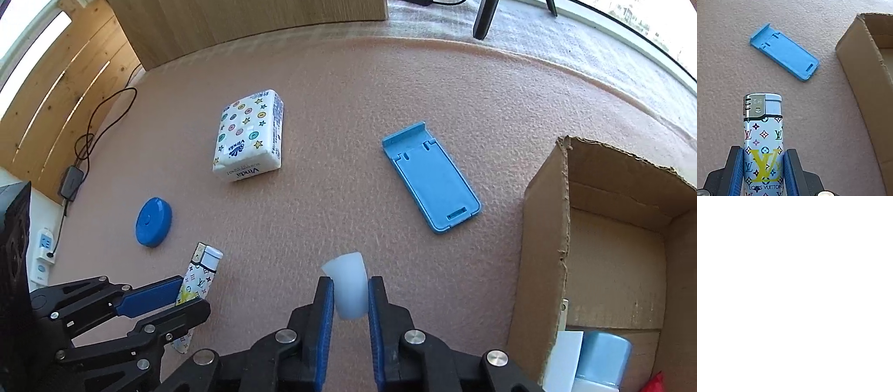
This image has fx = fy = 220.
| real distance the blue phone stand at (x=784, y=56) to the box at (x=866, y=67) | 8.8cm |
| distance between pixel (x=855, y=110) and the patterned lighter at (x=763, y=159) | 15.5cm |
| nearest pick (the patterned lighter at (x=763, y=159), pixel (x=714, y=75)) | the patterned lighter at (x=763, y=159) |
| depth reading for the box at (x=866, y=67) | 21.8cm |
